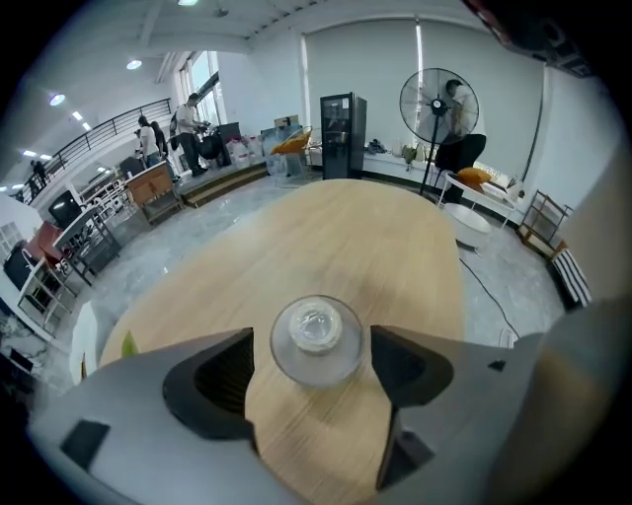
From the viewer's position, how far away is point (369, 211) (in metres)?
0.378

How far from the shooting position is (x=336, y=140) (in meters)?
1.483

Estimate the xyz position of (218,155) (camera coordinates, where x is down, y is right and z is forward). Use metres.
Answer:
(-2.252, -2.197, 2.721)

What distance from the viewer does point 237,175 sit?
2.463 meters

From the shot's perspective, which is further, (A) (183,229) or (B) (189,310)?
(A) (183,229)

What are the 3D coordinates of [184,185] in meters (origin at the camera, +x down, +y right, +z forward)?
(-1.323, -2.561, 2.233)

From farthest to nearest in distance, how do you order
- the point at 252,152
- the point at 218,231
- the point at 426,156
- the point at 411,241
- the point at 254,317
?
the point at 252,152 > the point at 426,156 > the point at 218,231 > the point at 411,241 > the point at 254,317

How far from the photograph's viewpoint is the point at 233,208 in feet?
5.408

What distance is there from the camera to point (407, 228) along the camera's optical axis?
0.323 m

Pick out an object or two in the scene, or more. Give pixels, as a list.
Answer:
- small clear container (316, 338)

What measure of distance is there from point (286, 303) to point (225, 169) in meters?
3.573

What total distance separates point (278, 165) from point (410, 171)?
216.2 centimetres

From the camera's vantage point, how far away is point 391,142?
5.984ft

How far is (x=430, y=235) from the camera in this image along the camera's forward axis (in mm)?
303

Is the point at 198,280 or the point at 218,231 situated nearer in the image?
the point at 198,280

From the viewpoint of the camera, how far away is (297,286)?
22.3cm

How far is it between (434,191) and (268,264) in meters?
2.587

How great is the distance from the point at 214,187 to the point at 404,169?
9.940ft
